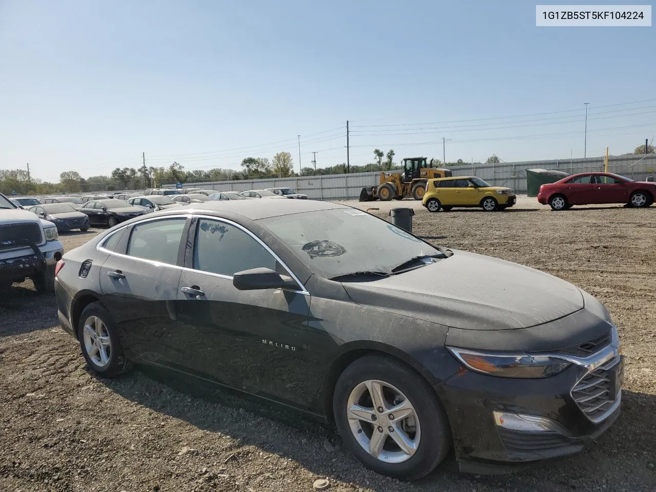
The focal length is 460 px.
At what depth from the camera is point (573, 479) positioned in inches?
100

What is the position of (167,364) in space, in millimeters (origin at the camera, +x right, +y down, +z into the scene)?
(-1285, 944, 3703)

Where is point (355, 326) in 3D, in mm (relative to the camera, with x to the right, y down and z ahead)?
(157, 458, 2646)

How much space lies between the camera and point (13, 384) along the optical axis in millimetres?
4203

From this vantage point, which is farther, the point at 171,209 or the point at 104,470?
the point at 171,209

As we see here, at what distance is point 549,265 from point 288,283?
6569 millimetres

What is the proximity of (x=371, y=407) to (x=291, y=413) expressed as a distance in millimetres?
684

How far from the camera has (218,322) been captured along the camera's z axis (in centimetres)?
326

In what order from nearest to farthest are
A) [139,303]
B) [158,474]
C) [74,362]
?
[158,474] < [139,303] < [74,362]

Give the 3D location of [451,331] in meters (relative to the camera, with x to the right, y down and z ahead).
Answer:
(0.65, 0.45, 2.42)

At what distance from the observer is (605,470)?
261 centimetres

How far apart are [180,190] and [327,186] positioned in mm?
16632

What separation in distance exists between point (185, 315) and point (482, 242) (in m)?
9.16

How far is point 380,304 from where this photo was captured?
2678 mm

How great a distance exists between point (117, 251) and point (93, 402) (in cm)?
131

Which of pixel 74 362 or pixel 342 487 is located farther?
pixel 74 362

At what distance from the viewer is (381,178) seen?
34406mm

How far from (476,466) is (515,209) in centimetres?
2060

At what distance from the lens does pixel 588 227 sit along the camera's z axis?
12.7 m

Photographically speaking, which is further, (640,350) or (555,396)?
(640,350)

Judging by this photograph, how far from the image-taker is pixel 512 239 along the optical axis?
11320 millimetres

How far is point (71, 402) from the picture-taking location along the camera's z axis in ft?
12.6

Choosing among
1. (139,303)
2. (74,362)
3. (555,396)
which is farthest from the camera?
(74,362)
